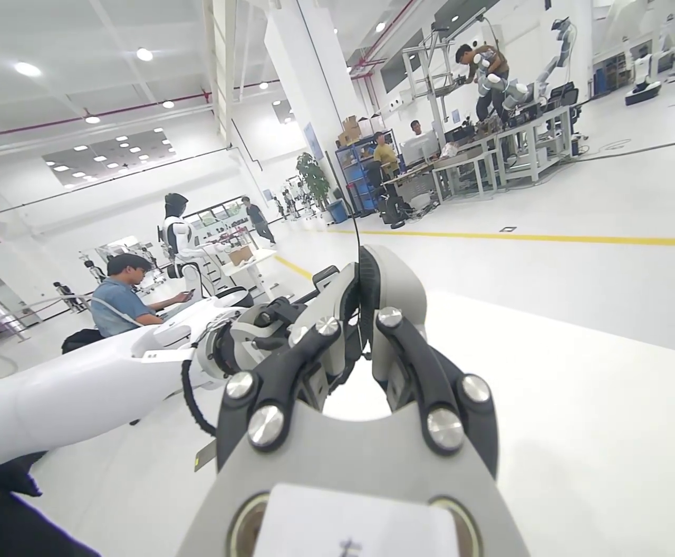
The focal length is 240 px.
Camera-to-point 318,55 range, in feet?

13.9 ft

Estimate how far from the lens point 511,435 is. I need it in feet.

1.1 ft

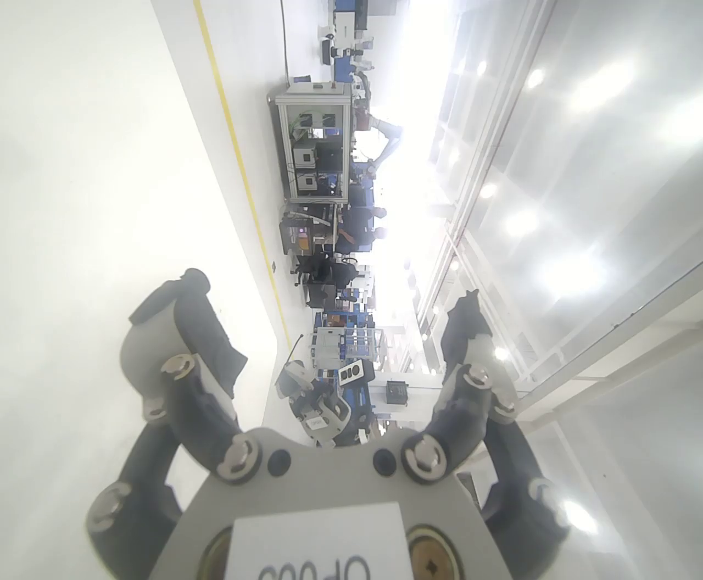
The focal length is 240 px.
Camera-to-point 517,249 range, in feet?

14.8 ft

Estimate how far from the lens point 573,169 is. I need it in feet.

11.3 ft

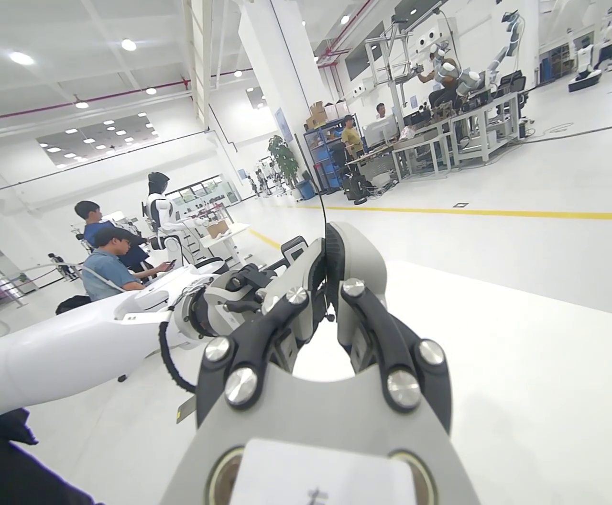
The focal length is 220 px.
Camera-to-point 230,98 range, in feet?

19.0 ft

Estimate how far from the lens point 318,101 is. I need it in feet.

14.9 ft

